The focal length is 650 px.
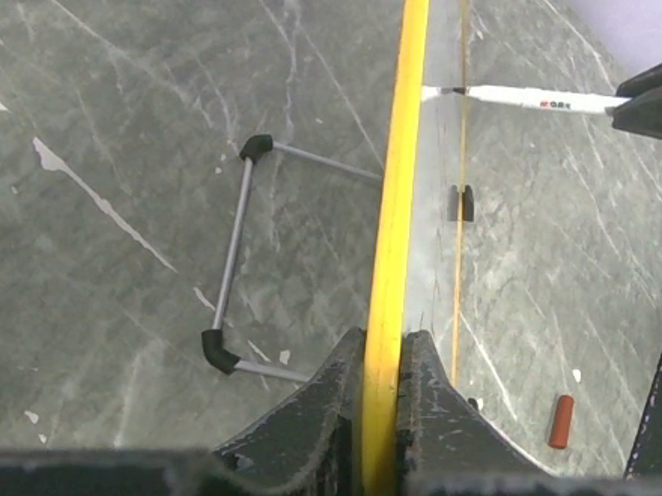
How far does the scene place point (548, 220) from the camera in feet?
1.79

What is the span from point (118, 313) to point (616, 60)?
2.126 feet

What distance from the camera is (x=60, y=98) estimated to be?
380 mm

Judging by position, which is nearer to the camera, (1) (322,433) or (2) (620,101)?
(1) (322,433)

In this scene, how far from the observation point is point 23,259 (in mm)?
333

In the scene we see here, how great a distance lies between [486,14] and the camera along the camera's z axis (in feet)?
2.09

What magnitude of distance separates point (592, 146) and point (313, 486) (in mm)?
638

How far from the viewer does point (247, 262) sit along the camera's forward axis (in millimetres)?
390

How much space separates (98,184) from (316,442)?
317 mm

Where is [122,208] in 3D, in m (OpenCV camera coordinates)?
(-0.111, -0.021, 0.368)

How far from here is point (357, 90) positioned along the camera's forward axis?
0.50 meters

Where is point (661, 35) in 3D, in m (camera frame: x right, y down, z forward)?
(0.404, -0.262, 0.754)

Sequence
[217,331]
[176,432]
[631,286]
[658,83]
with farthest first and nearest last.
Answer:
[631,286], [217,331], [176,432], [658,83]

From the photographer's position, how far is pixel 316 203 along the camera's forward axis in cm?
43.2

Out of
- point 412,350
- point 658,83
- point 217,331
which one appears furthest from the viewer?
point 217,331

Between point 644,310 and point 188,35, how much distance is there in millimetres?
442

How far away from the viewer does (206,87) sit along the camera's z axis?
0.43m

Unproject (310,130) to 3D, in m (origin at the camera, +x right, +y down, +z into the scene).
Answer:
(-0.012, -0.081, 0.457)

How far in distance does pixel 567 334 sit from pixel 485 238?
10.3 centimetres

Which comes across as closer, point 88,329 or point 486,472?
point 486,472

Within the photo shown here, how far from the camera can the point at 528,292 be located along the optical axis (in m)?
0.50

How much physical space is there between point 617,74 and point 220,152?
530 millimetres

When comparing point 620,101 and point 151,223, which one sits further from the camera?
point 151,223
